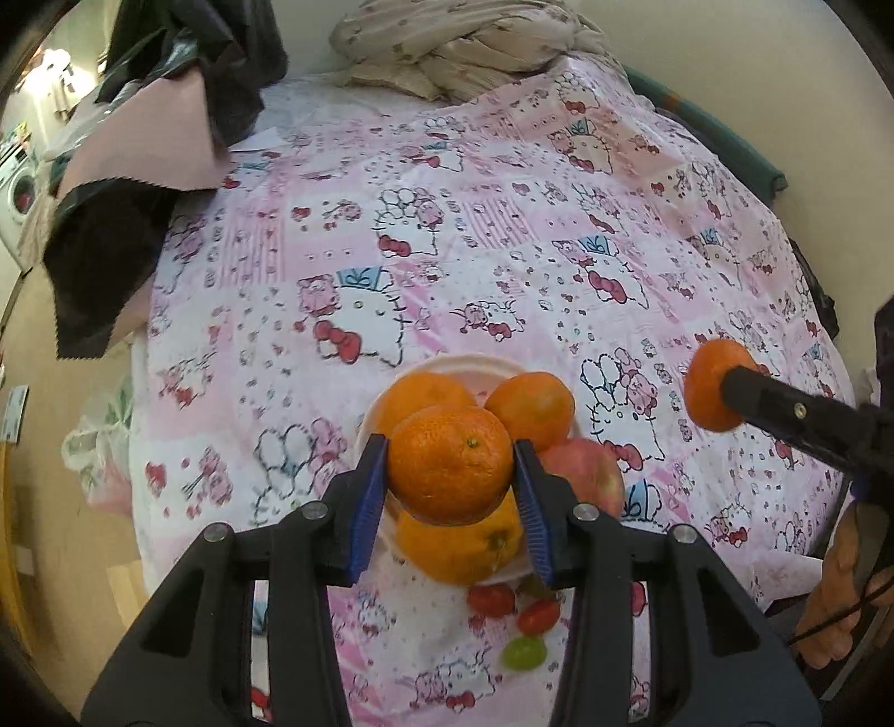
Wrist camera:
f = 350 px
In reality, the bigger orange @ x=448, y=455 is 40 mm wide.
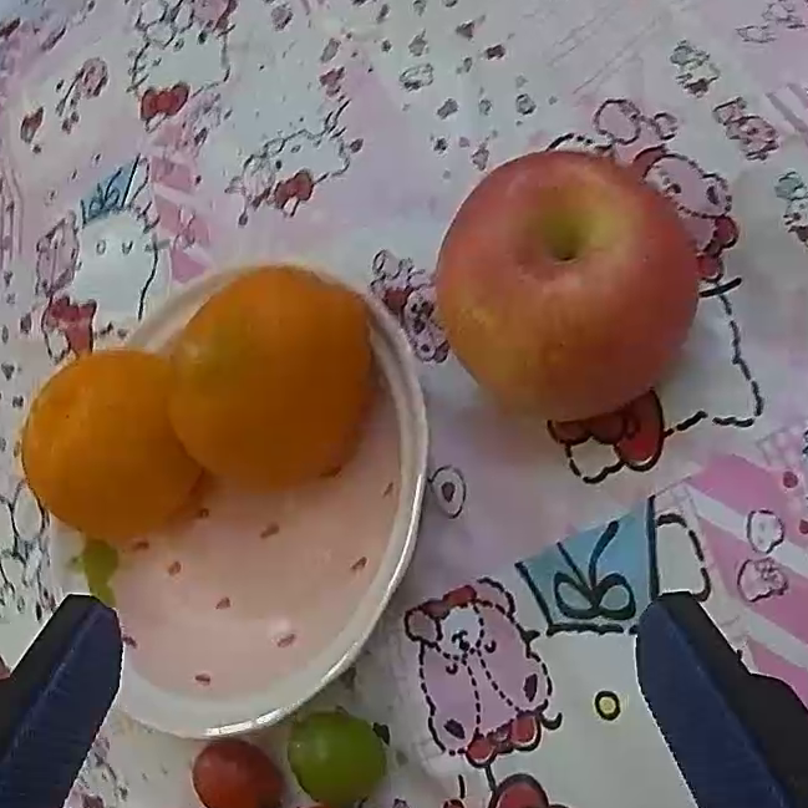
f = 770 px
In reality, the orange @ x=273, y=361 is 70 mm wide.
